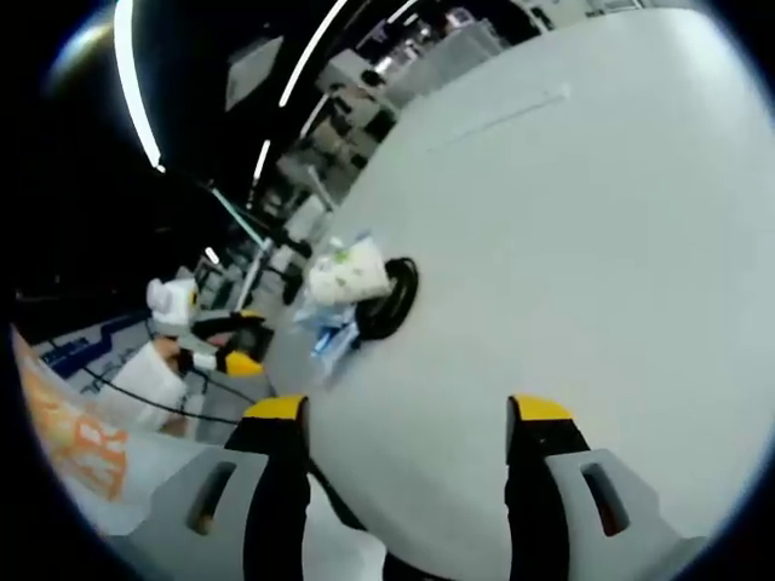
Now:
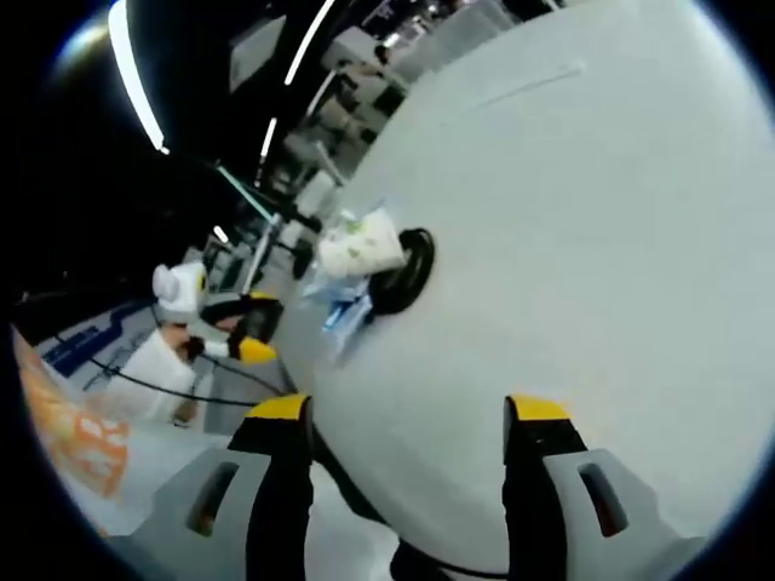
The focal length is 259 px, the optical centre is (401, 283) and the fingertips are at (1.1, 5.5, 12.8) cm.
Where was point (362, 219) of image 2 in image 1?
[349, 249]
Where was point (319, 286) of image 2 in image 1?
[308, 312]
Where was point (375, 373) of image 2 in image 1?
[364, 396]
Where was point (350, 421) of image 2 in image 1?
[338, 442]
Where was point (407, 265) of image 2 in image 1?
[392, 294]
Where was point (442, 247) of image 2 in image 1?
[426, 276]
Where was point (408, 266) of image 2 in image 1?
[393, 295]
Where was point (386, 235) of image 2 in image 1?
[373, 264]
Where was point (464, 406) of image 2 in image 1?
[450, 424]
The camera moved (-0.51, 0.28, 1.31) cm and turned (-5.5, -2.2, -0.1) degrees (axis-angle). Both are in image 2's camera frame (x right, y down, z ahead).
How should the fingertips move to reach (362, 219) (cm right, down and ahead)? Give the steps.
In image 1: (349, 249)
Lens distortion: small
With the camera's turn undone = (349, 249) rotated by (5.5, 2.2, 0.1) degrees = (359, 224)
Shift in y = 224 - 219 = 5 px, too small to triangulate
Depth ≈ 27.2 cm
Right of the camera ≈ -4.3 cm
Down from the camera ≈ -6.9 cm
Offset = (right, down, depth) - fingertips = (-4.3, -6.9, 27.2) - (1.1, 5.5, 12.8) = (-5.4, -12.4, 14.4) cm
Between the fingers? no
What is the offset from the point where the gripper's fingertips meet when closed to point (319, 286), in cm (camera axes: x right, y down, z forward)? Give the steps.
In image 1: (308, 312)
Lens distortion: small
With the camera's turn undone = (308, 312) rotated by (5.5, 2.2, 0.1) degrees = (320, 287)
Shift in x = 320 - 319 = 1 px, too small to triangulate
Depth ≈ 34.9 cm
Right of the camera ≈ -11.6 cm
Down from the camera ≈ 0.4 cm
Offset = (right, down, depth) - fingertips = (-11.6, 0.4, 34.9) - (1.1, 5.5, 12.8) = (-12.7, -5.1, 22.1) cm
Between the fingers? no
